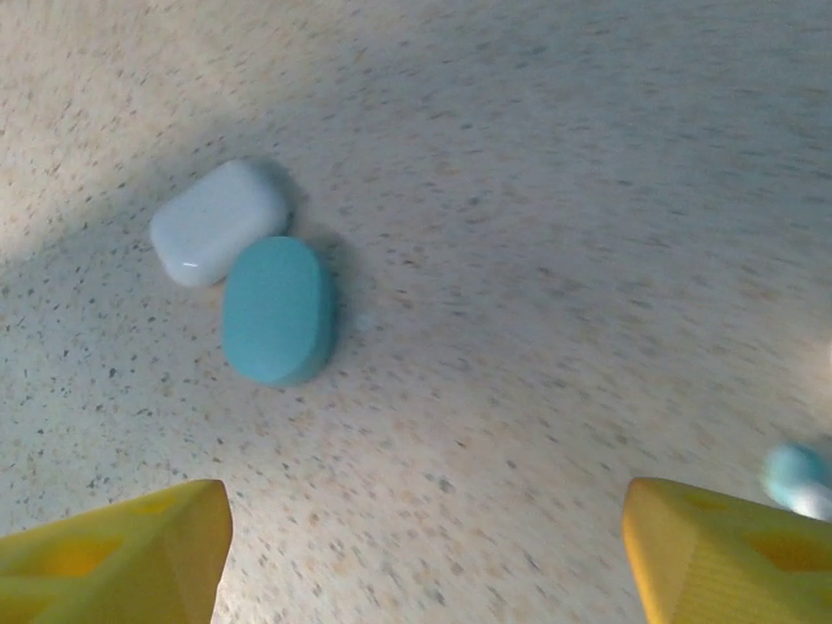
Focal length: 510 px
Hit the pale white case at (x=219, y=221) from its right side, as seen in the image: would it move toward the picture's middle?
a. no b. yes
a
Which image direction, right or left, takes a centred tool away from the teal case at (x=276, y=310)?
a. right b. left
a
